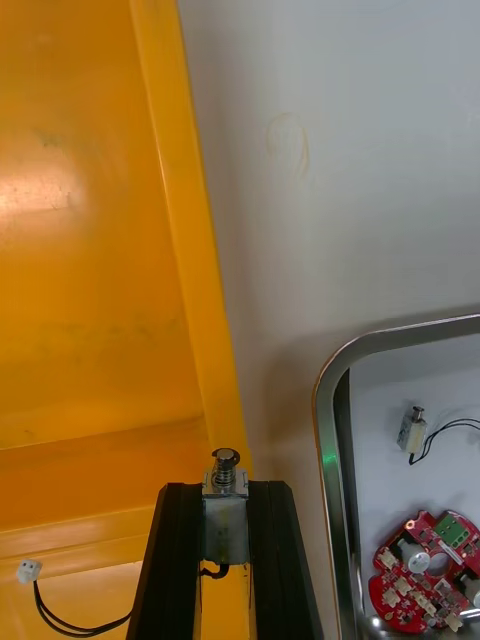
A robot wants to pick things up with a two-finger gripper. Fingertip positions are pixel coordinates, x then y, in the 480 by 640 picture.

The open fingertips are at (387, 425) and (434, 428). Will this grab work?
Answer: Yes

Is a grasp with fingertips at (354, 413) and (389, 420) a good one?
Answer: No

